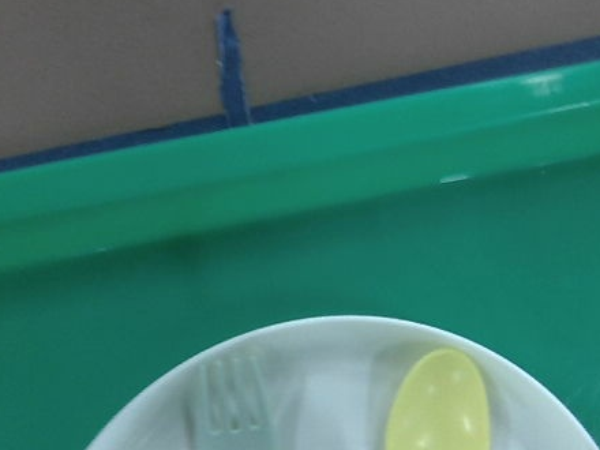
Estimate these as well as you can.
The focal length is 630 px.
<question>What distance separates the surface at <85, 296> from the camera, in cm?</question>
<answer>approximately 20.9 cm</answer>
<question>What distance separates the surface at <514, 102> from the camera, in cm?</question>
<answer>approximately 18.7 cm</answer>
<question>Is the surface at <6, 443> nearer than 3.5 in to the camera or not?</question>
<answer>no</answer>
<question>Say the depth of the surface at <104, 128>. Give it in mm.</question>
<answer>approximately 222 mm</answer>
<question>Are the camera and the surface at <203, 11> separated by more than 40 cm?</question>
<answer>no</answer>
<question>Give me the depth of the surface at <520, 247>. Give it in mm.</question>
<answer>approximately 212 mm</answer>
